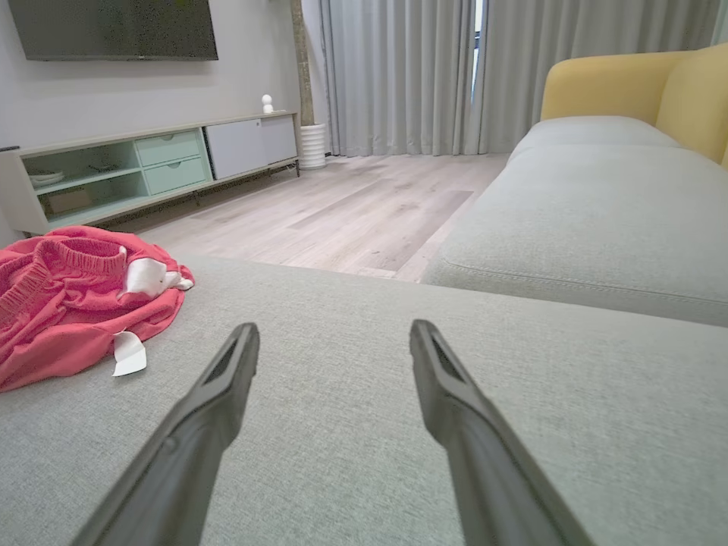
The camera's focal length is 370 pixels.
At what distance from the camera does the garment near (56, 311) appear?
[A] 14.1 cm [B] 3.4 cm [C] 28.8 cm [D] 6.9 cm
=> [C] 28.8 cm
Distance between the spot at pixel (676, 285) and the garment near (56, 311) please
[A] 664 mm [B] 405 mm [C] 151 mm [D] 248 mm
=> [A] 664 mm
